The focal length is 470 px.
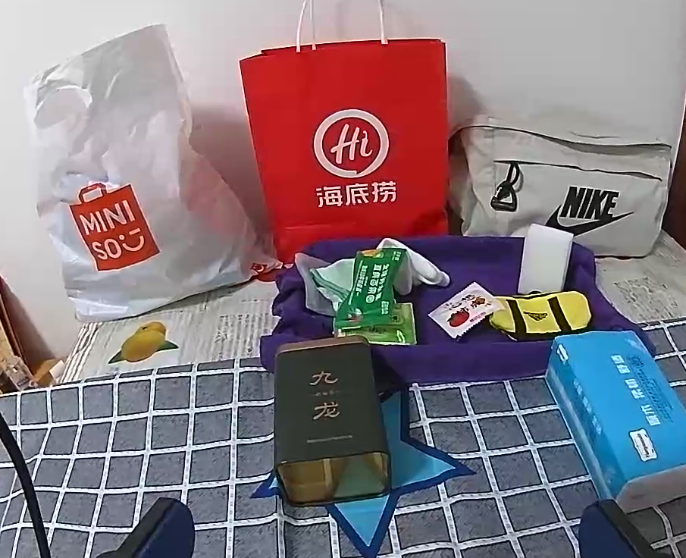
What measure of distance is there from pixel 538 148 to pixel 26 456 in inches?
27.15

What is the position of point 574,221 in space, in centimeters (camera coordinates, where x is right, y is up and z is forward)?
(29.6, 8.5, 55.2)

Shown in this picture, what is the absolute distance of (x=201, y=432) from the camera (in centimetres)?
38.3

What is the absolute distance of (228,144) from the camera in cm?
65.2

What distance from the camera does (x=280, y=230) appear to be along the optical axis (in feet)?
1.952

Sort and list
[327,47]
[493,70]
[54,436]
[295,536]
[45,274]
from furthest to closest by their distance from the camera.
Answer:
[45,274], [493,70], [327,47], [54,436], [295,536]

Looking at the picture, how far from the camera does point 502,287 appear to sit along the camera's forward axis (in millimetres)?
527

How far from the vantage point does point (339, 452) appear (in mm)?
291

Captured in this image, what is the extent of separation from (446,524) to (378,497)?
0.057 meters

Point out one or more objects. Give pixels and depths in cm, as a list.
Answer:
- yellow pouch [538, 313]: 45.4 cm
- purple cloth [455, 352]: 39.6 cm
- blue tissue pack [626, 419]: 28.7 cm
- white block [545, 257]: 47.6 cm
- Miniso plastic bag [120, 200]: 44.6 cm
- dark green tin [330, 424]: 31.0 cm

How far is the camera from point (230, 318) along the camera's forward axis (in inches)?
20.81

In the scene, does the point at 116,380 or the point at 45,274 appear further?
the point at 45,274

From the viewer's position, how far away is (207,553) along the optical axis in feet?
0.937

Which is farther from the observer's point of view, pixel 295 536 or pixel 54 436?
pixel 54 436

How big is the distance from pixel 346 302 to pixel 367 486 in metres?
0.184

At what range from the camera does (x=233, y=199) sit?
22.35 inches

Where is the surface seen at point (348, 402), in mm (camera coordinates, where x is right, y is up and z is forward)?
(3, -88, 325)

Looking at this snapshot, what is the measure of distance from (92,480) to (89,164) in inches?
12.10
